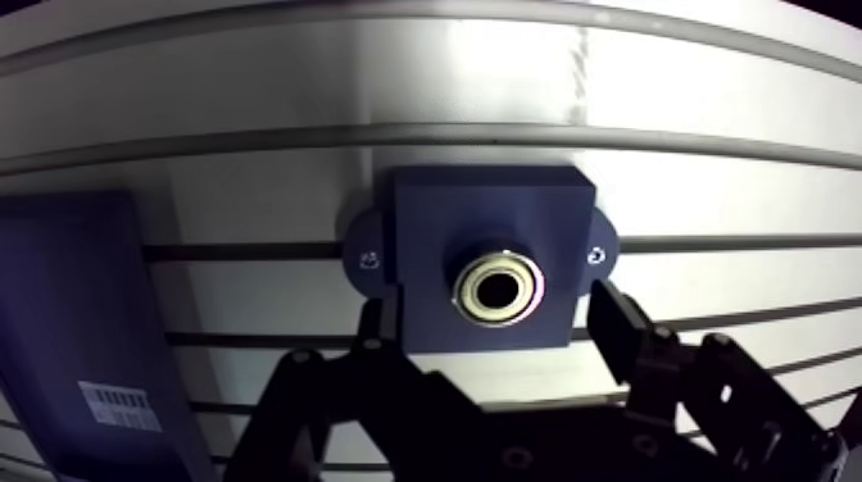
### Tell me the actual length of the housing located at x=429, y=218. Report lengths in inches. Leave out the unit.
4.7

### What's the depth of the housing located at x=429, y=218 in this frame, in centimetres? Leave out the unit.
17.7

